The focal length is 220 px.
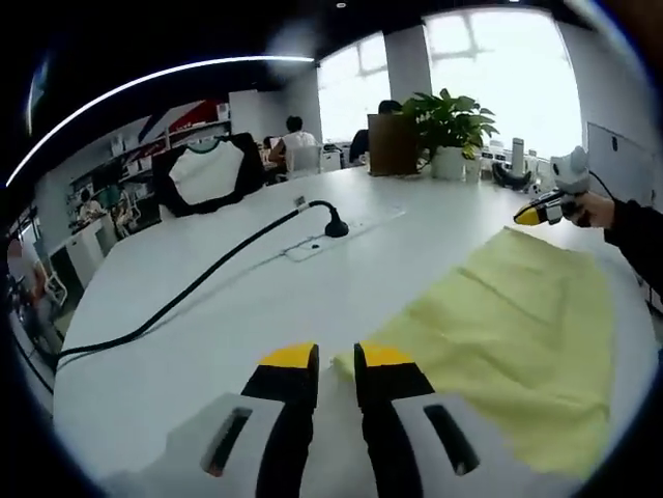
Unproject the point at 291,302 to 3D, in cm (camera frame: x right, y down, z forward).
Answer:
(-4.8, 5.6, 21.0)

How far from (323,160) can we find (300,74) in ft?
8.832

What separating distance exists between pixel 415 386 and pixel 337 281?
17.1 centimetres

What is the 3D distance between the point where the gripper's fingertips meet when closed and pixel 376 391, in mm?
59

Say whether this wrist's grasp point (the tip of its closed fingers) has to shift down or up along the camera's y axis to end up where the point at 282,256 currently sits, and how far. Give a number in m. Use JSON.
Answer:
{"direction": "up", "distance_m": 0.036}

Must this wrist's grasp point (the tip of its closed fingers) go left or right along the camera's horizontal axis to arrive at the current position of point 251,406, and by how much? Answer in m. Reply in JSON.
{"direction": "left", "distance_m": 0.027}

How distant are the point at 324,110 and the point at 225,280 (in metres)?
4.216

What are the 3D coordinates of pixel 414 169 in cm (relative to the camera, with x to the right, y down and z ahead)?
(31.5, -32.0, 83.1)

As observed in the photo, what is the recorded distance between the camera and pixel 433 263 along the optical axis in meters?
0.250

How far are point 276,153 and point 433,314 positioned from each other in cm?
276.2

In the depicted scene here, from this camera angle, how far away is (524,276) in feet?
0.621

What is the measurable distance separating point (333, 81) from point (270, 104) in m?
1.913

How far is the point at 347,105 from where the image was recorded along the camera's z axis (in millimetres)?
3106

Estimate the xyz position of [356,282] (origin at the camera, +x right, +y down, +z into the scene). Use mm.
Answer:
(19, 39, 231)

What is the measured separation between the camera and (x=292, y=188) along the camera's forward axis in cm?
73.3

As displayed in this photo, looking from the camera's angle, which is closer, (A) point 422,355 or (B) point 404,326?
(A) point 422,355

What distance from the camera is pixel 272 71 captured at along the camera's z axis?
3381 mm

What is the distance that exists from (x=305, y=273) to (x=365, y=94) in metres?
3.471

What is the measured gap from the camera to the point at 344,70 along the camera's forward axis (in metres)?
2.803

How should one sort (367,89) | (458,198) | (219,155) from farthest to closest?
(367,89) → (219,155) → (458,198)

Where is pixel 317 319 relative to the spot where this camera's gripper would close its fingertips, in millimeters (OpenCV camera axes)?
(-17, 14, 63)

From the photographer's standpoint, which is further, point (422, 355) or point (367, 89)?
point (367, 89)

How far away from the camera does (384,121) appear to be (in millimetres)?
728

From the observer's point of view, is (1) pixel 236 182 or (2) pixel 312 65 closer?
(1) pixel 236 182

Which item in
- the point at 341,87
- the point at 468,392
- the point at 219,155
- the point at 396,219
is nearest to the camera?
the point at 468,392

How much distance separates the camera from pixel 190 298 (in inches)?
8.57

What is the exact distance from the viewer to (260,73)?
10.938 ft
